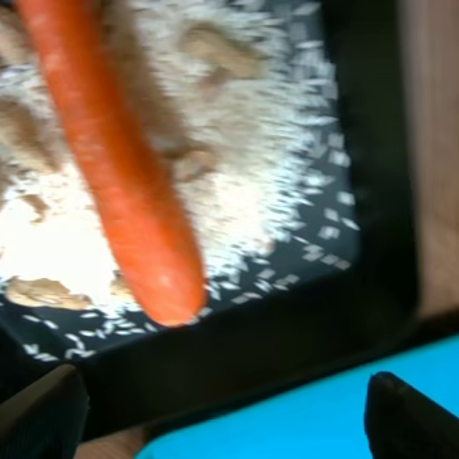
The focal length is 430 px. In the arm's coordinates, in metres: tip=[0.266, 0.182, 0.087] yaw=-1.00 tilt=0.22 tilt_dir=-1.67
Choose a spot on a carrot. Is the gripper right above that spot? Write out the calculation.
Carrot: pixel (148, 230)
Spot straight below the gripper: (194, 238)
Error right in the picture ~ -0.015 m
Error up in the picture ~ 0.008 m
Picture right, in the arm's axes = (cos(yaw), sin(yaw)) = (cos(-1.00), sin(-1.00)) = (0.540, -0.841)
Picture up, in the arm's axes = (-sin(yaw), cos(yaw)) = (0.841, 0.540)
Move = error right * picture right + error up * picture up = -0.015 * (0.540, -0.841) + 0.008 * (0.841, 0.540) = (-0.001, 0.017) m
New position = tip + move = (0.266, 0.182) + (-0.001, 0.017) = (0.265, 0.199) m
Distance to move = sqrt((-0.001)**2 + 0.017**2) = 0.017 m
Lined up (within 0.02 m)? 0.017 < 0.02, so yes
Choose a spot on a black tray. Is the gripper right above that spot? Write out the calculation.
Black tray: pixel (197, 369)
Spot straight below the gripper: (194, 238)
Error right in the picture ~ -0.001 m
Error up in the picture ~ -0.078 m
Picture right, in the arm's axes = (cos(yaw), sin(yaw)) = (cos(-1.00), sin(-1.00)) = (0.540, -0.841)
Picture up, in the arm's axes = (-sin(yaw), cos(yaw)) = (0.841, 0.540)
Move = error right * picture right + error up * picture up = -0.001 * (0.540, -0.841) + (-0.078) * (0.841, 0.540) = (-0.066, -0.041) m
New position = tip + move = (0.266, 0.182) + (-0.066, -0.041) = (0.200, 0.141) m
Distance to move = sqrt((-0.066)**2 + (-0.041)**2) = 0.078 m
Lined up (within 0.02 m)? 0.078 >= 0.02, so no
